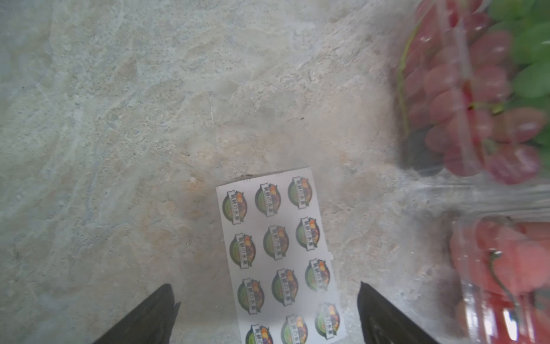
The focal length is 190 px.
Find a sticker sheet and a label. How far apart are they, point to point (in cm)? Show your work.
Sticker sheet: pixel (279, 257), depth ≈ 13.9 cm
Label: pixel (273, 228), depth ≈ 14.1 cm
Gap across the image ≈ 1.9 cm
Depth gap = 14.1 − 13.9 = 0.2 cm
Distance = √(gap across the image² + depth gap²) = √(1.9² + 0.2²) = 1.9 cm
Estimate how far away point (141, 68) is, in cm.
14.8
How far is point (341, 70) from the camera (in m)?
0.161
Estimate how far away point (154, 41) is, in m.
0.151
